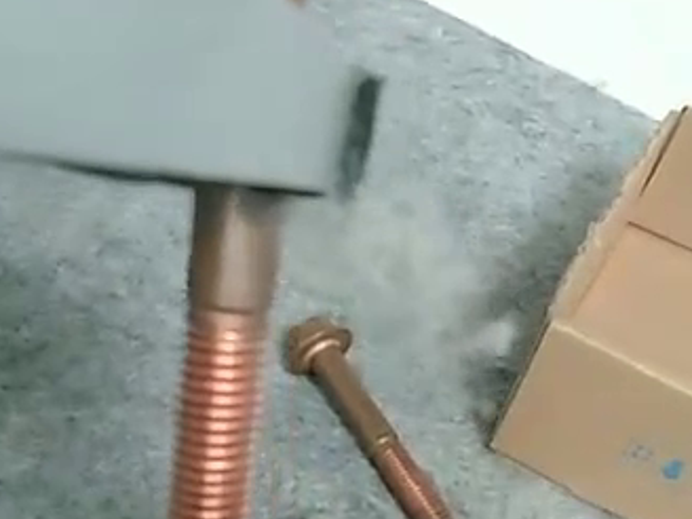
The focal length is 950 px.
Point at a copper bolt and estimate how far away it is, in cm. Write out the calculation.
Position in the image: (319, 342)
Edges: (298, 325), (450, 514)
Size in pixels = √((450 − 298)² + (514 − 325)²) = 243 px
Real size ≈ 7.1 cm
Depth = focal length × real size ÷ size in pixels = 950 × 7.1 ÷ 243 = 27.8 cm
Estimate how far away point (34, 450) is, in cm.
24.8
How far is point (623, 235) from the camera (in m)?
0.369
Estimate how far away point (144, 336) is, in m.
0.285
